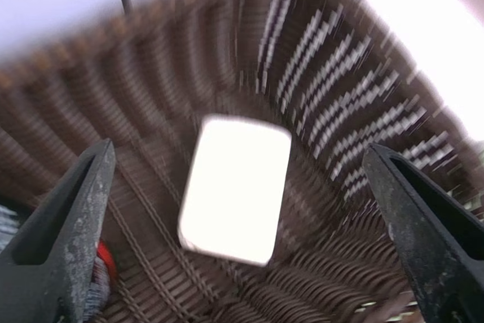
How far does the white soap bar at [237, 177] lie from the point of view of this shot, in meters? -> 0.230
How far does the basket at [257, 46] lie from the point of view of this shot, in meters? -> 0.247
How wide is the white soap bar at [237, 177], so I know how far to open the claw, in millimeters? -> 59
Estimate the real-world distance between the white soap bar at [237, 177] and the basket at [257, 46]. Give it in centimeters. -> 9.1
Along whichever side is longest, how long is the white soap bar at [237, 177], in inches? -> 3.6
